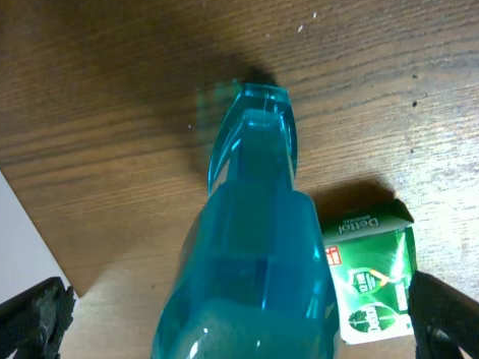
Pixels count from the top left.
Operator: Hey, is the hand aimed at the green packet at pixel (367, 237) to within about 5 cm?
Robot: No
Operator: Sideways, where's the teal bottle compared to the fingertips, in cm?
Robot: Right: 0.4 cm
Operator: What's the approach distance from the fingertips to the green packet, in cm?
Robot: 7.1 cm
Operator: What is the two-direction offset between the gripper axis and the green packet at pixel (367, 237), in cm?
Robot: Right: 7.3 cm, down: 2.9 cm
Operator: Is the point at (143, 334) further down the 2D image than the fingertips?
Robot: Yes
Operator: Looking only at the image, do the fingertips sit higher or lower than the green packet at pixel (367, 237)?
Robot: Lower
